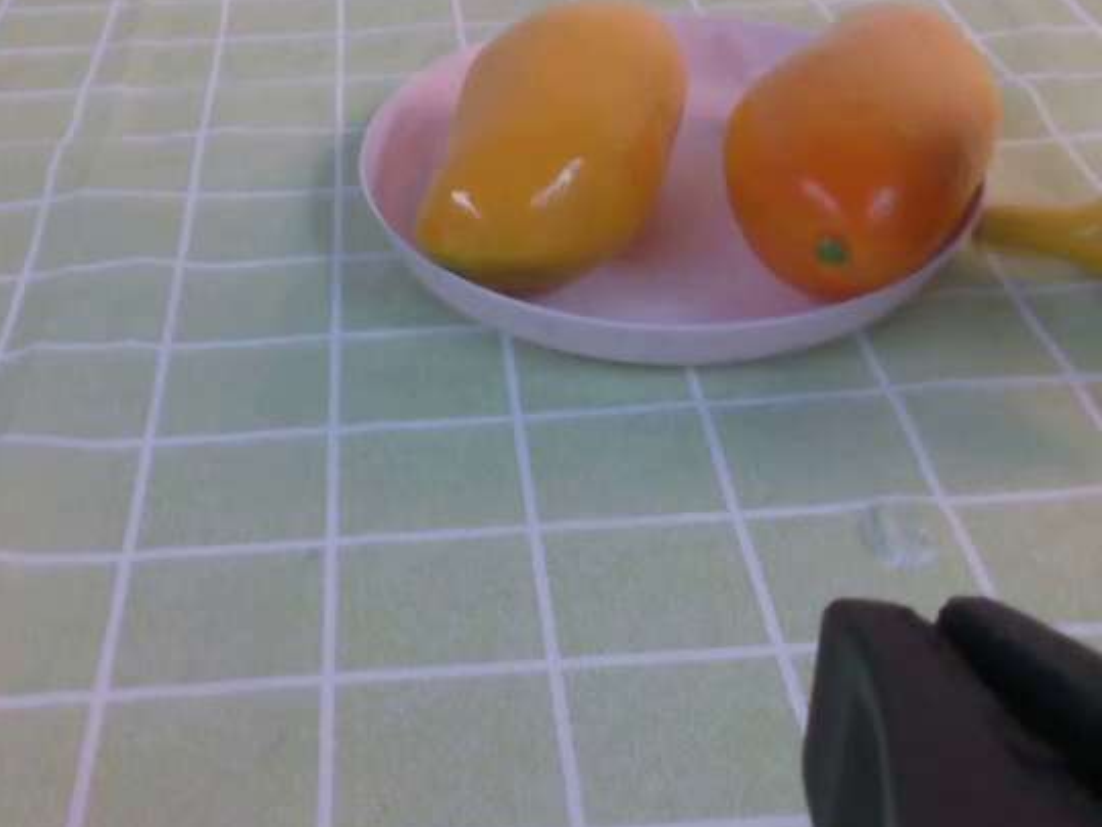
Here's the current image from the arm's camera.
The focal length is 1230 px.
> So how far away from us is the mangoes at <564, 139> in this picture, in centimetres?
It's roughly 32.9 centimetres from the lens.
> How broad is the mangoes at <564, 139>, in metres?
0.062 metres or so.
